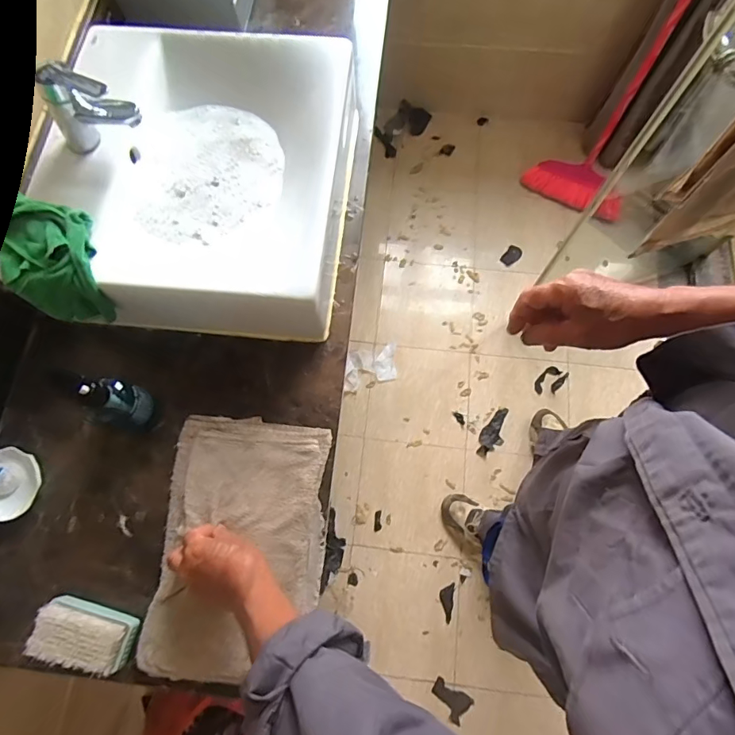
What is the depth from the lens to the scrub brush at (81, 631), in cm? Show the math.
Edge pixels: (34, 621), (131, 653)
True size across the view ~ 13.8 cm
Apparent size = sqrt((131 - 34)**2 + (653 - 621)**2) = 102 px
Focal length ~ 450 px
Distance = focal length * true size / apparent size = 450 * 13.8 / 102 = 60.9 cm
